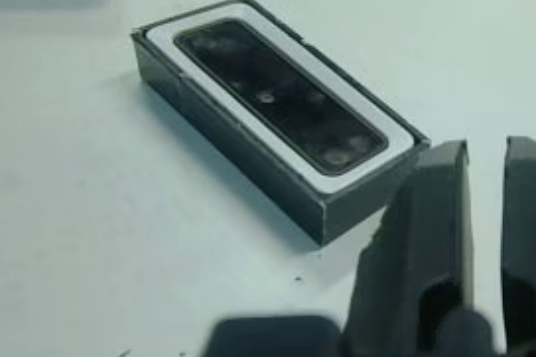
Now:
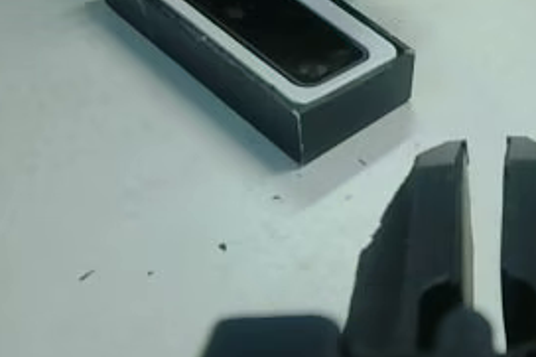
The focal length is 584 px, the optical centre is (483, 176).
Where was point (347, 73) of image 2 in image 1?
[369, 163]
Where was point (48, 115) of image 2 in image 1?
[86, 190]
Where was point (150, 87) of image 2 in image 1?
[182, 164]
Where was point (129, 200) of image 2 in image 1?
[162, 279]
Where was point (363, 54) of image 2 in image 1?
[383, 142]
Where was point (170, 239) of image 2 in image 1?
[200, 320]
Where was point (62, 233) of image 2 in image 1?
[100, 311]
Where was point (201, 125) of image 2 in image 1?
[229, 203]
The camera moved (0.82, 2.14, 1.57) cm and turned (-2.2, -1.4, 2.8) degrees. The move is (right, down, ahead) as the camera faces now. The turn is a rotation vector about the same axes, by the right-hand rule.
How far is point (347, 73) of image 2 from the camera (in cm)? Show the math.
Match in image 1: (369, 163)
Lens distortion: small
With the camera's turn undone = (369, 163) rotated by (2.2, 1.4, -2.8) degrees = (383, 146)
Shift in y = 146 − 73 = 73 px
Pixels from centre = 146 − 176 = -30 px
Depth = (focal length × move down − pixels from centre × move ahead) / shift = (584 × 2.14 − (-30) × 1.57) / 73 = (1249.76 − (-47.1)) / 73 = 1296.86 / 73 = 17.8 cm
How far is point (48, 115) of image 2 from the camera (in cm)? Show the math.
Match in image 1: (86, 190)
Lens distortion: small
With the camera's turn undone = (86, 190) rotated by (2.2, 1.4, -2.8) degrees = (107, 186)
Shift in y = 186 − 115 = 71 px
Pixels from centre = 186 − 176 = 10 px
Depth = (focal length × move down − pixels from centre × move ahead) / shift = (584 × 2.14 − 10 × 1.57) / 71 = (1249.76 − 15.7) / 71 = 1234.06 / 71 = 17.4 cm
